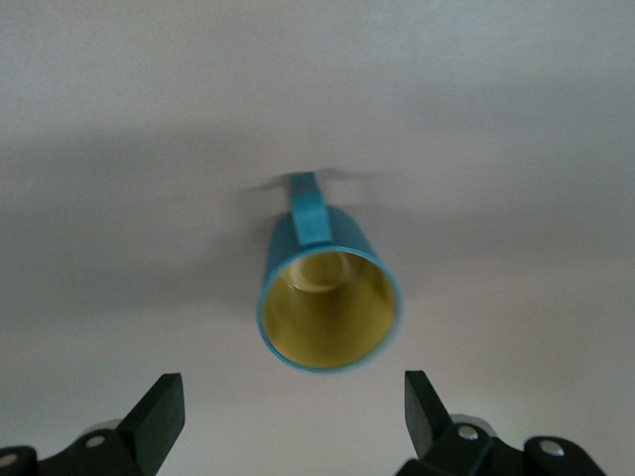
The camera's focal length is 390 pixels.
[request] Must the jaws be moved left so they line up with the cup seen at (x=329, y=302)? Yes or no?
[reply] no
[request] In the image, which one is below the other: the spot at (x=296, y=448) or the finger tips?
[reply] the spot at (x=296, y=448)
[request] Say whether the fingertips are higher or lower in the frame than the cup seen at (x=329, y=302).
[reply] lower
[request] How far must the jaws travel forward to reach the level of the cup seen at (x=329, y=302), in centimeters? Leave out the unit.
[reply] 12.9
